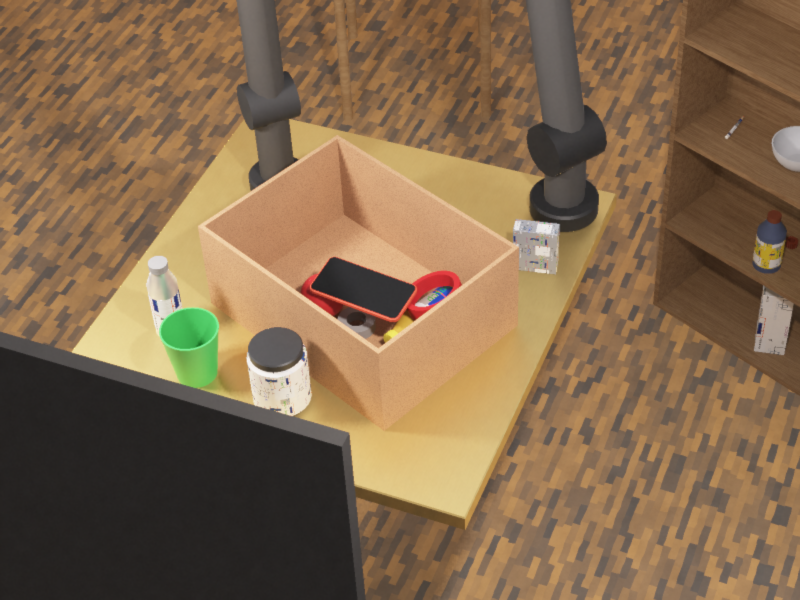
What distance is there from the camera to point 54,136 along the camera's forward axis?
4453 mm

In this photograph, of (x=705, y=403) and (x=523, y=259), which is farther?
(x=705, y=403)

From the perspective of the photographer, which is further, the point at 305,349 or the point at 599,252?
the point at 599,252

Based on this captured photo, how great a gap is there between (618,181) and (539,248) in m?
1.67

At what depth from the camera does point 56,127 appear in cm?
448.1

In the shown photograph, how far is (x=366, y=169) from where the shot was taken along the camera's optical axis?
8.631ft

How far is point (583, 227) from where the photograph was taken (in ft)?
8.90

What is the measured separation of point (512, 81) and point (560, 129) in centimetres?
197.8

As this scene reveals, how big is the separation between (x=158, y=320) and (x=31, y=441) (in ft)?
2.21

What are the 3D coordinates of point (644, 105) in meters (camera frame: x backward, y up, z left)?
(-4.443, 0.536, -0.673)

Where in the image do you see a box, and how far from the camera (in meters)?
[537,245], 2.605 meters

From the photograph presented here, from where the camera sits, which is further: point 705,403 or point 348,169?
point 705,403

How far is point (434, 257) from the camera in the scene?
2.62 metres

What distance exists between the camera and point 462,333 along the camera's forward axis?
8.034ft

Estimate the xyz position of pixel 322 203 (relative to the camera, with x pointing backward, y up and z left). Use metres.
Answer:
(-2.703, 0.162, 0.130)

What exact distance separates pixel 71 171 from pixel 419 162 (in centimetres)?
175.0

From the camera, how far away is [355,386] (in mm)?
2410

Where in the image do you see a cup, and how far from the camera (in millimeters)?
[192, 345], 2524 millimeters

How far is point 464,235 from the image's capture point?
2.52 metres
